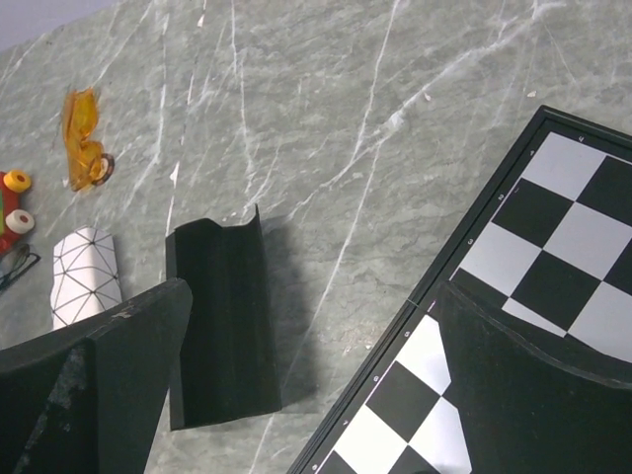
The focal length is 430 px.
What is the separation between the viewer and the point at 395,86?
0.36m

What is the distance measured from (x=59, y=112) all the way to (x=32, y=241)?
182mm

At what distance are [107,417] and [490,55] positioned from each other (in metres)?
0.35

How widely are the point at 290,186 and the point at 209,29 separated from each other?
24.4 cm

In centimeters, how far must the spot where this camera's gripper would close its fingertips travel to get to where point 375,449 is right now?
16.8

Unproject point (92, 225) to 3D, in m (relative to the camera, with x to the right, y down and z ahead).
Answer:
(-0.248, -0.013, 0.479)

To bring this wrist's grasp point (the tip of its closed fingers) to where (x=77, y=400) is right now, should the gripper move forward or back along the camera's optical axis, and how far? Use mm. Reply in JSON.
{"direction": "back", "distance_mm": 63}

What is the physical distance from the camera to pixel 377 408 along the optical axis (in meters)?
0.27

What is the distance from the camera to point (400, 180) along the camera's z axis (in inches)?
13.12

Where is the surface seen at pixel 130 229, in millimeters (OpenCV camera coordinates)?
(-193, -8, 451)

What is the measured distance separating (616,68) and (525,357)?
0.30m

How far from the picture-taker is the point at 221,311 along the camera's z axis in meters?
0.35

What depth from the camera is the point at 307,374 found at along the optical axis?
32.1 cm

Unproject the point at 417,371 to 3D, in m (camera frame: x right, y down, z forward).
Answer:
(0.064, 0.085, 0.268)

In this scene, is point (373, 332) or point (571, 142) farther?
point (373, 332)

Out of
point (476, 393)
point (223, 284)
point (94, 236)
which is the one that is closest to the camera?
point (476, 393)

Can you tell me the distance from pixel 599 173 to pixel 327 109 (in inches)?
8.69

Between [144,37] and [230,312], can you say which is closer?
[230,312]

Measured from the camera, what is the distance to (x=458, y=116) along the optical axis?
327 millimetres

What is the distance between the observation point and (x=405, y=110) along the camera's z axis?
13.75 inches

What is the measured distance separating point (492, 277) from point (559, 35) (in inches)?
7.67

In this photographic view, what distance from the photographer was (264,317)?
1.116 ft

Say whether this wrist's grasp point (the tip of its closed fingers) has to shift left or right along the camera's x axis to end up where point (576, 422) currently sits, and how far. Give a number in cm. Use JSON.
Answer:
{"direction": "right", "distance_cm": 4.3}

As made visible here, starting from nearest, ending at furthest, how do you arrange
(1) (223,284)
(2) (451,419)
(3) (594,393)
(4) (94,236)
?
(3) (594,393) < (2) (451,419) < (1) (223,284) < (4) (94,236)

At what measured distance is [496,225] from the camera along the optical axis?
0.894 feet

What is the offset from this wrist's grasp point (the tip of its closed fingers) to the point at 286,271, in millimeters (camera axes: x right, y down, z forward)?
(-22, 10, 205)
